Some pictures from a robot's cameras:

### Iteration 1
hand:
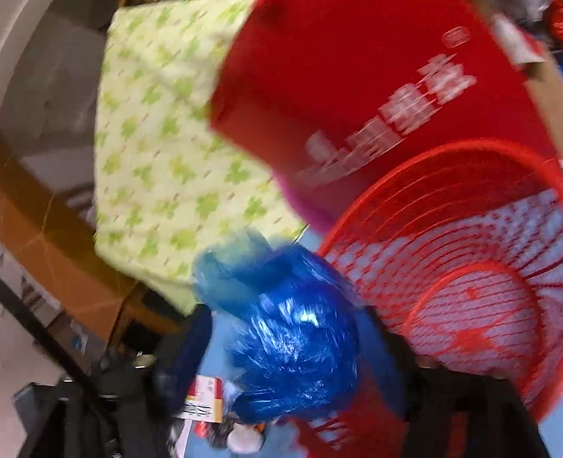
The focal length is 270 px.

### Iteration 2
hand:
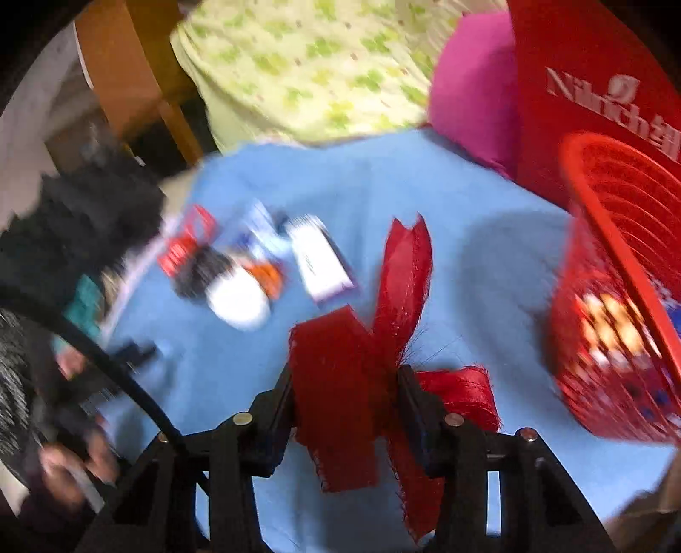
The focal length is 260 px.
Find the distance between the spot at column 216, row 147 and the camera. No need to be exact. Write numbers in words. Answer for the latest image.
Nine hundred seventeen millimetres
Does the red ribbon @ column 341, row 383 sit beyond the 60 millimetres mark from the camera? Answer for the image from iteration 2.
Yes
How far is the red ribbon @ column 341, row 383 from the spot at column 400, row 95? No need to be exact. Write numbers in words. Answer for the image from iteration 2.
Eight hundred seventy-six millimetres
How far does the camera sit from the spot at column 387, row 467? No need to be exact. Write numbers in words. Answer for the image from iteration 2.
One hundred fifty-two millimetres
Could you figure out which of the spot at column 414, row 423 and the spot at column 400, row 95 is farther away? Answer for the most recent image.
The spot at column 400, row 95
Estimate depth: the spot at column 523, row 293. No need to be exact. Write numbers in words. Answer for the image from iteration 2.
Two hundred three millimetres
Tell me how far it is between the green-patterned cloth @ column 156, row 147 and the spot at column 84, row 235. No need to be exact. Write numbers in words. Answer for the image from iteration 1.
Six hundred ninety-nine millimetres
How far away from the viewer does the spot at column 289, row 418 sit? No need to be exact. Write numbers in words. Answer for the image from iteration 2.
Ninety-one millimetres
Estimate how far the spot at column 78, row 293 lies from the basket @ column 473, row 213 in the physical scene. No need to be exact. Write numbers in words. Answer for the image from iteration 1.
One thousand four hundred ninety-seven millimetres
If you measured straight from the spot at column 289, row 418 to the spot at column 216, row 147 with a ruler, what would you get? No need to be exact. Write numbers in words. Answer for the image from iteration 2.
One thousand two hundred twenty-nine millimetres
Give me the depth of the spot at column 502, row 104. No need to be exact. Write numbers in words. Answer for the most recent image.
Two hundred forty-six millimetres
